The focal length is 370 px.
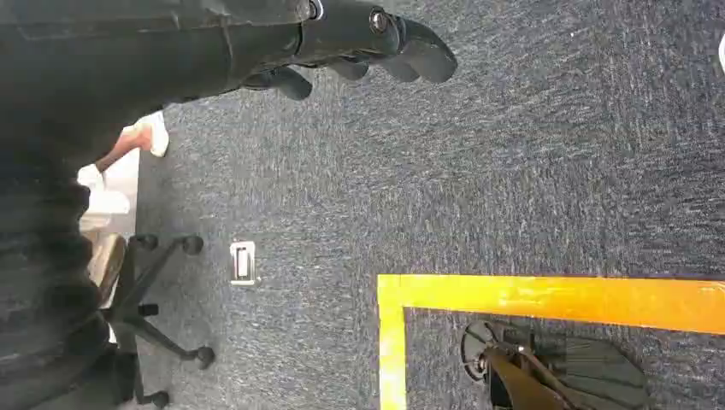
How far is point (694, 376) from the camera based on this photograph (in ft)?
1.397

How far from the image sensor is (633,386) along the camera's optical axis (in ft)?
1.487

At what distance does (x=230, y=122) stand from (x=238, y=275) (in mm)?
478

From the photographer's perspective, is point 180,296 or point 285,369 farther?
point 180,296

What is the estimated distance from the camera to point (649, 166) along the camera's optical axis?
468 mm

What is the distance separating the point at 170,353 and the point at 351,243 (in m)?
0.852

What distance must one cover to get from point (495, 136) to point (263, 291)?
72.7 centimetres

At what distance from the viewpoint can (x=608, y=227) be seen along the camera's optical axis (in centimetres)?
49.2

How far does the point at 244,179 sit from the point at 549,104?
0.839m

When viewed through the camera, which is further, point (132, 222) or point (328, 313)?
point (132, 222)

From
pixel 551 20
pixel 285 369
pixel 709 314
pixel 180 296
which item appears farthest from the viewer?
pixel 180 296

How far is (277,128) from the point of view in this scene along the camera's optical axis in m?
0.989

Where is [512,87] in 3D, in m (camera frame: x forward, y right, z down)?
(0.588, 0.232, -0.193)

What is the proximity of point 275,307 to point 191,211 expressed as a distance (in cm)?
56.6

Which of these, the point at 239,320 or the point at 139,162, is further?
the point at 139,162

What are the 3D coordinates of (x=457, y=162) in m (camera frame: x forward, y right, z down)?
(0.640, 0.156, -0.077)

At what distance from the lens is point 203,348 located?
1167mm

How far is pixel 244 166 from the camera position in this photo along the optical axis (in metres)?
1.089

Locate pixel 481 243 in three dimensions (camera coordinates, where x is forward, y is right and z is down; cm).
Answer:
(60.5, 18.7, 6.0)

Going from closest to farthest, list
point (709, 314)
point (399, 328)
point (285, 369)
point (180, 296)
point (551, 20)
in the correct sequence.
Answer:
point (709, 314) < point (551, 20) < point (399, 328) < point (285, 369) < point (180, 296)

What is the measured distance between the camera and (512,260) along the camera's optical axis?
571mm

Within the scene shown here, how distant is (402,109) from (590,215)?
385 millimetres

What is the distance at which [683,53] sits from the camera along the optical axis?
0.456 m
